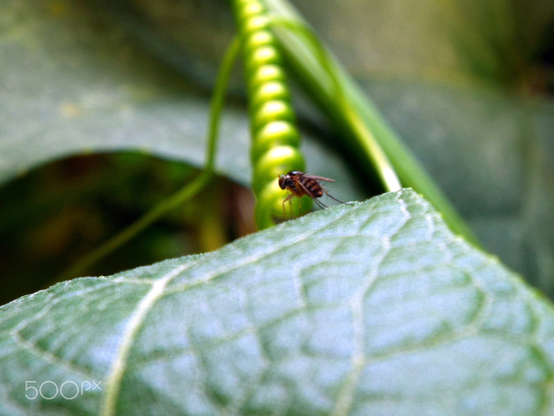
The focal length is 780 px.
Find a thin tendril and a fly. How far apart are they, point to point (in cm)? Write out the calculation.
Thin tendril: at (348, 109), depth ≈ 7.7 cm
Fly: at (304, 188), depth ≈ 6.3 cm
Offset in the image plane ≈ 0.9 cm
Depth offset = 7.7 − 6.3 = 1.4 cm
Distance = √(offset in the image plane² + depth offset²) = √(0.9² + 1.4²) = 1.7 cm
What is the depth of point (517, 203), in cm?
9.2
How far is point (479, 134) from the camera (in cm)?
9.6
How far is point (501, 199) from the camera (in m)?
0.09
